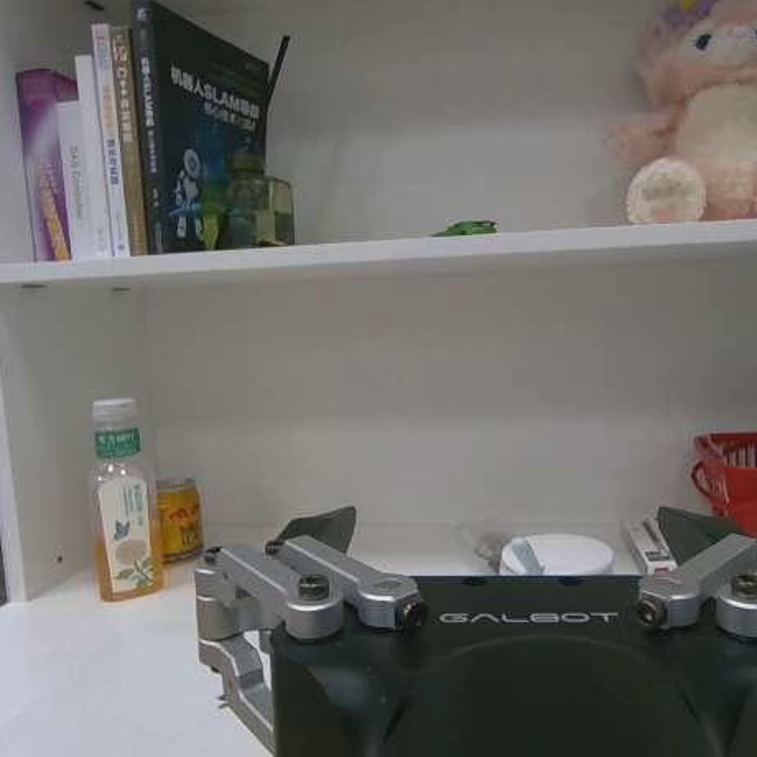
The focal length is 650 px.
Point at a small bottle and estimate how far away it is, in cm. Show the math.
Position in the image: (130, 568)
Opposite edges: (112, 398), (132, 597)
Span in pixels = sqrt((132 - 112)**2 + (597 - 398)**2) = 200 px
Actual span ~ 20.5 cm
Depth = focal length * actual span / span in pixels = 650 * 20.5 / 200 = 66.6 cm
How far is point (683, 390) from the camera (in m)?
0.80
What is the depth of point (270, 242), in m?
0.71
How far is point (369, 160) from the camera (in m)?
0.82
